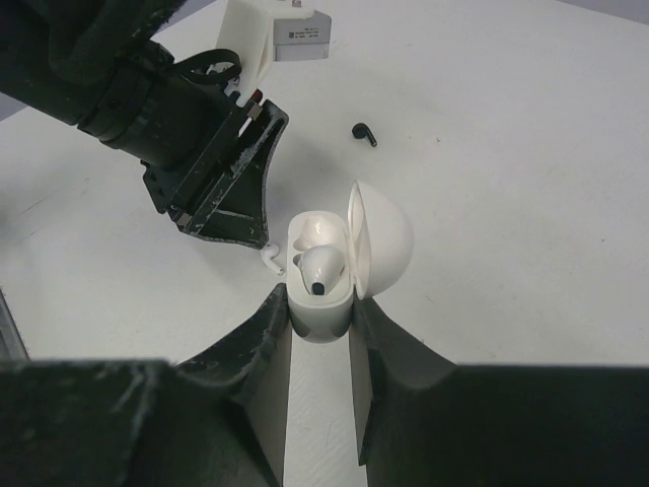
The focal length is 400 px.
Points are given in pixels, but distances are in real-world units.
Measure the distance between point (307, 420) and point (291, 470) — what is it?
0.032m

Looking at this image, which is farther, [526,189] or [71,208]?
[71,208]

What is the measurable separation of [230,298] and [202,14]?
0.518 m

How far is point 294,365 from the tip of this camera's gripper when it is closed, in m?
0.161

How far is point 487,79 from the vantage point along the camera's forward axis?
0.436m

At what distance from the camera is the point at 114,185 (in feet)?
1.417

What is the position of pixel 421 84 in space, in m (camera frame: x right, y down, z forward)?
(0.109, -0.184, 0.448)

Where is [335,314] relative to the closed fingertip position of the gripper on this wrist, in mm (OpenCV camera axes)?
(4, 2, -34)

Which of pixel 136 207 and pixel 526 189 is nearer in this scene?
pixel 526 189

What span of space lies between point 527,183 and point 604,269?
97 millimetres

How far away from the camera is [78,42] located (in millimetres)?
165

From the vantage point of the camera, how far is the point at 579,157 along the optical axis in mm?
359

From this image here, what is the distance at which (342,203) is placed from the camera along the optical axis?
1.214 feet

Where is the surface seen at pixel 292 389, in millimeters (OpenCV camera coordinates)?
(-24, 103, 284)

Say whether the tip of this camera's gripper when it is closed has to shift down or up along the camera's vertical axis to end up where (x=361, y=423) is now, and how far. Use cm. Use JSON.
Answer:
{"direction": "down", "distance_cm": 2.9}

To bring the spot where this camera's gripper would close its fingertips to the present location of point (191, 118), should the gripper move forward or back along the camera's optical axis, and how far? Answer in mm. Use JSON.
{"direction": "forward", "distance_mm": 78}

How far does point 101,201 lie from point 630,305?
1.603 ft

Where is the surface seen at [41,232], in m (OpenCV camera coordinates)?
(-0.298, -0.014, 0.409)

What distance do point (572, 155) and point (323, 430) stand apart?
0.324 m

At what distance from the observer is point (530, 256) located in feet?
1.026

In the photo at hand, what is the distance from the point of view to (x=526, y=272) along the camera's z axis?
30.6cm

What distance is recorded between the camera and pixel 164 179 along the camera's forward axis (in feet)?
0.813

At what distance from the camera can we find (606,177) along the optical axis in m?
0.343

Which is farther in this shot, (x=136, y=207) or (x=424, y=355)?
(x=136, y=207)

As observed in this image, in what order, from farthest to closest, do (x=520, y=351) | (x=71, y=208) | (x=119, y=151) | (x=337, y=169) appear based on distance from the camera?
(x=119, y=151), (x=71, y=208), (x=337, y=169), (x=520, y=351)

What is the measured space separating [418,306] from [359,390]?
0.203 metres

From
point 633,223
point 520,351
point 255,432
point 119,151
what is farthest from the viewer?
point 119,151
